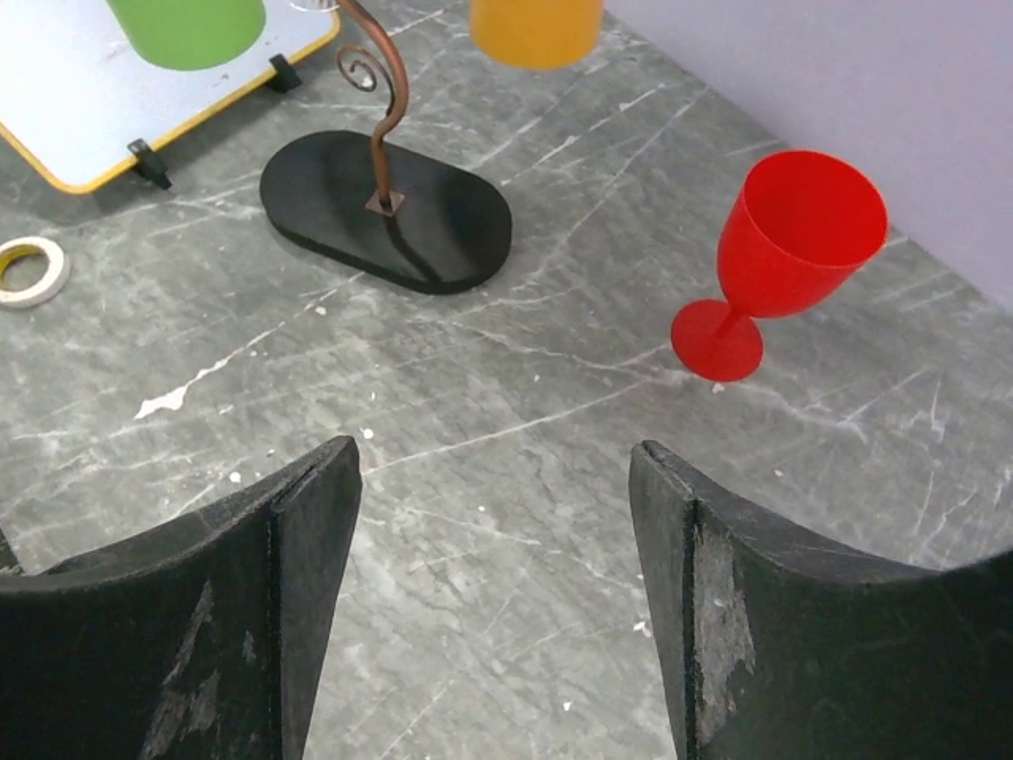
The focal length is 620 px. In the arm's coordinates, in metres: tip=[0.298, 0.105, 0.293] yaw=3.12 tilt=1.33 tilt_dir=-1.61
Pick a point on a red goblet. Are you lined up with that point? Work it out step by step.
Red goblet: at (808, 220)
Going straight down, the gripper lands at: (488, 591)
Error right in the image ≈ 0.196 m
Error up in the image ≈ 0.210 m
Image right, in the arm's axes = (cos(yaw), sin(yaw)) = (cos(3.12), sin(3.12)) = (-1.000, 0.022)
Image up, in the arm's axes = (-sin(yaw), cos(yaw)) = (-0.022, -1.000)
Move = error right × image right + error up × image up = 0.196 × (-1.000, 0.022) + 0.210 × (-0.022, -1.000) = (-0.201, -0.206) m
Target = tip + move = (0.298, 0.105) + (-0.201, -0.206) = (0.097, -0.101) m
Distance to move = √((-0.201)² + (-0.206)²) = 0.288 m
Lined up (within 0.02 m)? 0.288 ≥ 0.02, so no
